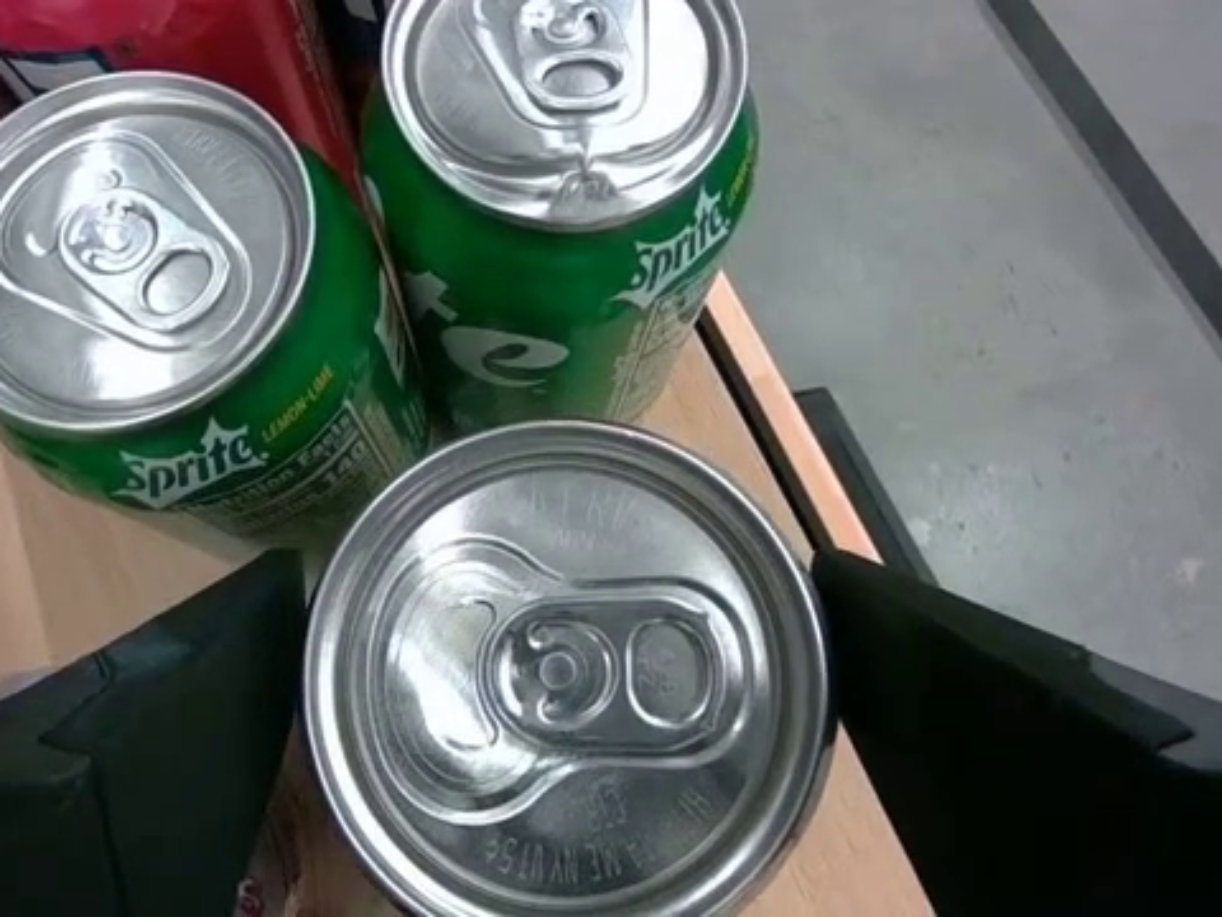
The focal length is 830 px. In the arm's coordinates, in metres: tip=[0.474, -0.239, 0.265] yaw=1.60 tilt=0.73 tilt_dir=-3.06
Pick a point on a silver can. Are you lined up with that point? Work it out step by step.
Silver can: pixel (566, 668)
Spot straight below the gripper: (581, 594)
Offset right in the picture: about -0.002 m
Offset up in the picture: about -0.012 m
Picture right, in the arm's axes = (cos(yaw), sin(yaw)) = (cos(1.60), sin(1.60)) = (-0.029, 1.000)
Picture up, in the arm's axes = (-sin(yaw), cos(yaw)) = (-1.000, -0.029)
Move = offset right * picture right + offset up * picture up = -0.002 * (-0.029, 1.000) + (-0.012) * (-1.000, -0.029) = (0.012, -0.002) m
Goal = tip + move = (0.474, -0.239) + (0.012, -0.002) = (0.486, -0.241) m
Length of the move = sqrt(0.012^2 + (-0.002)^2) = 0.012 m
Lined up (within 0.02 m)? 0.012 < 0.02, so yes
